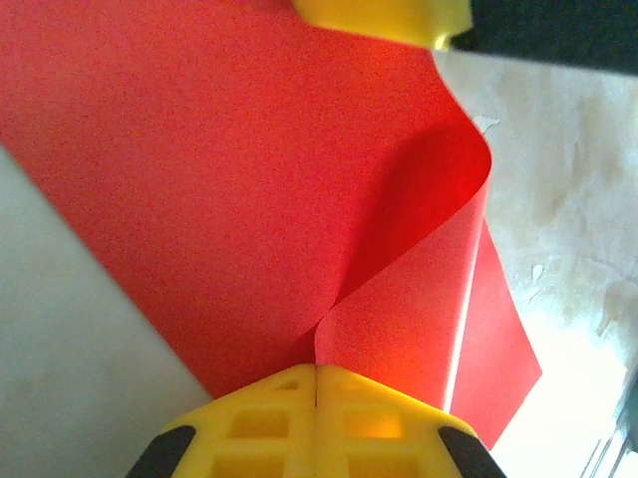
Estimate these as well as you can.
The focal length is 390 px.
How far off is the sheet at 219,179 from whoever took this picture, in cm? 7.7 cm
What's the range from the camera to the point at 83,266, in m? 0.065 m
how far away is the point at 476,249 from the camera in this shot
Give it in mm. 128 mm
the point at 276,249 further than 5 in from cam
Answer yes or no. no
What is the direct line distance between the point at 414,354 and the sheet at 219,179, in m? 0.073 m
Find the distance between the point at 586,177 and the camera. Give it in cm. 18.3 cm
